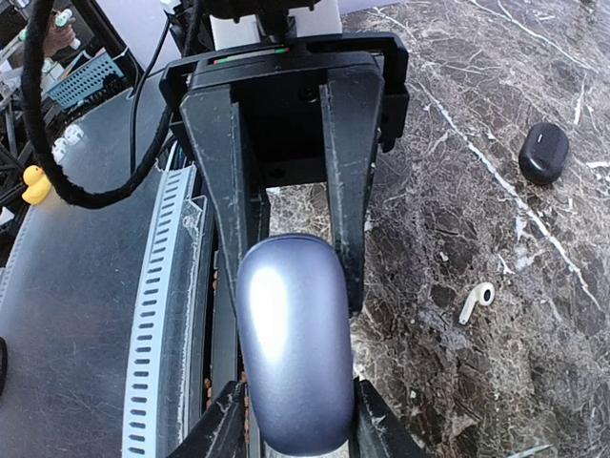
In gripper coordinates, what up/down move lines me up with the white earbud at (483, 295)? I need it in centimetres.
Go 2.5 cm down.
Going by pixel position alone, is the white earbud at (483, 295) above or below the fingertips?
In the shot, the white earbud at (483, 295) is above the fingertips.
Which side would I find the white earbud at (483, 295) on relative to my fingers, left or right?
Right, that's it.
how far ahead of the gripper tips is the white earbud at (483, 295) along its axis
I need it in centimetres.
8.0 cm along the approach axis.
